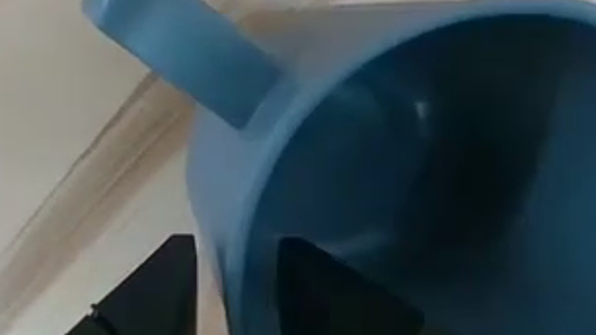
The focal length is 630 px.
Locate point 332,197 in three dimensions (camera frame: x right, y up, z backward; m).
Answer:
(0.009, -0.008, -0.177)

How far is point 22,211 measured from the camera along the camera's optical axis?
0.555 ft

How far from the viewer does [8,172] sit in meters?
0.17

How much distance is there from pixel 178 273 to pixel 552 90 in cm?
8.6

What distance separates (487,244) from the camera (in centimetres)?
15.9

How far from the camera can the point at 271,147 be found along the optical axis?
0.09 meters

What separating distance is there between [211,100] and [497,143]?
84 millimetres

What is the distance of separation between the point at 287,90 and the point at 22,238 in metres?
0.11

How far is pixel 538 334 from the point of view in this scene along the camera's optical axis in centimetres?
13.6

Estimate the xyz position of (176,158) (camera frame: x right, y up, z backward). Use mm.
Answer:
(-35, 3, -177)

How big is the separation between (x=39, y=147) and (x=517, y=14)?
0.405ft

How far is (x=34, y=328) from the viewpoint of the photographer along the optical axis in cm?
17.9

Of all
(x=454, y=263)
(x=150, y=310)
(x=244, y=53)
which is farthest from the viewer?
(x=454, y=263)

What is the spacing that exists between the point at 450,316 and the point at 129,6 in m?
0.10

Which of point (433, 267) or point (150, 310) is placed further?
point (433, 267)

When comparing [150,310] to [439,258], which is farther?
[439,258]

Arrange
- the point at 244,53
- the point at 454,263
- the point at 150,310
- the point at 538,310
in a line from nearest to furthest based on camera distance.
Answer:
the point at 150,310 < the point at 244,53 < the point at 538,310 < the point at 454,263

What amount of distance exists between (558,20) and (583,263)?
5.2cm

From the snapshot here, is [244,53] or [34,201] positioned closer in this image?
[244,53]

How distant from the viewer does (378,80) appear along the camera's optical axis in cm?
17.0

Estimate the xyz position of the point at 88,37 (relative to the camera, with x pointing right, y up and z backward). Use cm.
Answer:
(-5.6, 3.5, -16.2)

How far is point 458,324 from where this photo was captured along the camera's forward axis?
0.15 metres

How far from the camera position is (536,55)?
131mm
